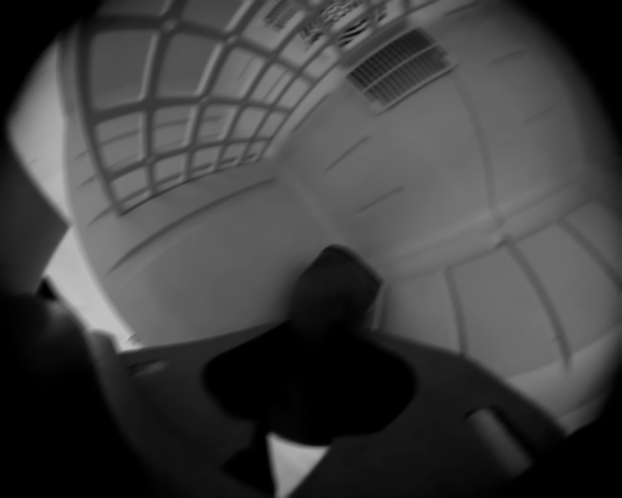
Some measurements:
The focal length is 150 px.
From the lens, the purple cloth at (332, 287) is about 103 millimeters away.
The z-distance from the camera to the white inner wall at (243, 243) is 113 millimeters.
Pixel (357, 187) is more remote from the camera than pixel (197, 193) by 51 millimeters.
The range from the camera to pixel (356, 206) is 161 millimeters.
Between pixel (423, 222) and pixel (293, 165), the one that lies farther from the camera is pixel (293, 165).
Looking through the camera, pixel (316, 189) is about 169 millimeters away.
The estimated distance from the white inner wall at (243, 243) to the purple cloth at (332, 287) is 78 millimeters.
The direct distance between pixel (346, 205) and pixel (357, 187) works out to 25 millimeters.
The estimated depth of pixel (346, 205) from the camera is 165 millimeters.
